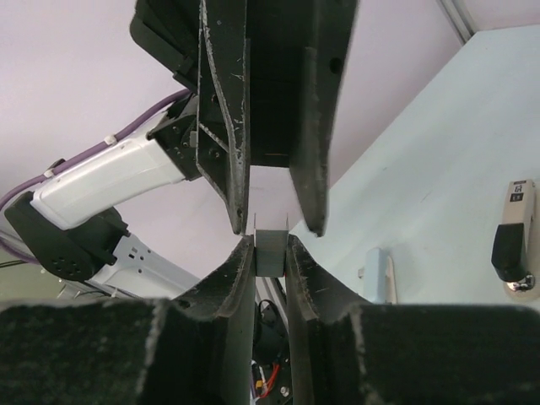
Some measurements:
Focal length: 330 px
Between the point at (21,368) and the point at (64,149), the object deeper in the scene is the point at (64,149).
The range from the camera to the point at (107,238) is 16.4 inches.
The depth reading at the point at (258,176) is 31.4 inches.
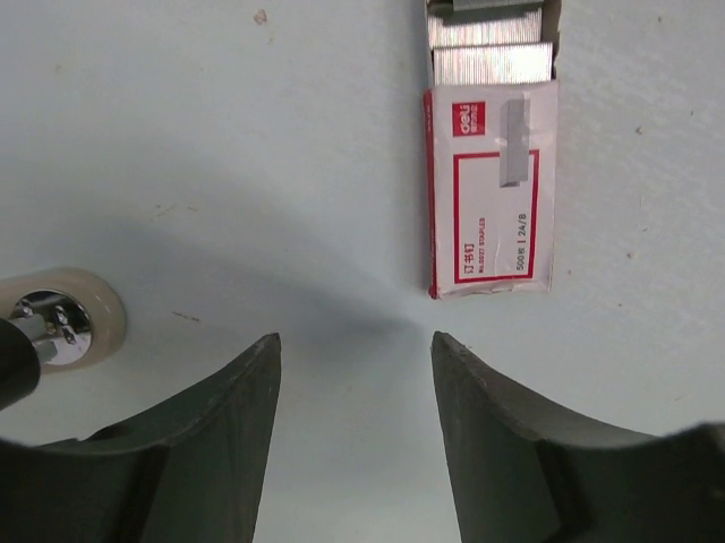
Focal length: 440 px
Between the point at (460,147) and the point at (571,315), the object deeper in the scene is the point at (571,315).
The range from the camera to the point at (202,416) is 2.8 inches.
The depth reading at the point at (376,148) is 5.9 inches.
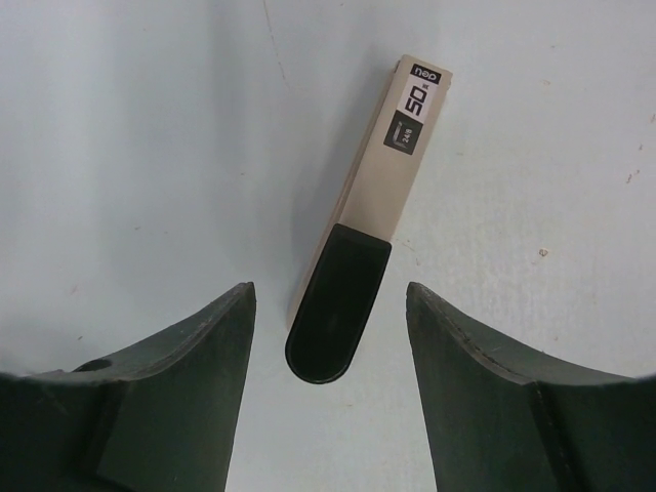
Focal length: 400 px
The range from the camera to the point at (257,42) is 8.1 inches.
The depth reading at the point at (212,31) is 8.1 inches.
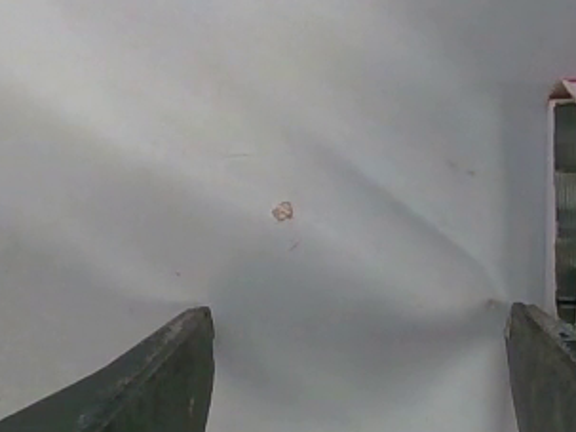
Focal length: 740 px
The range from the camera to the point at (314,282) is 6.0 inches.
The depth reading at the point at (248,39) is 5.8 inches.
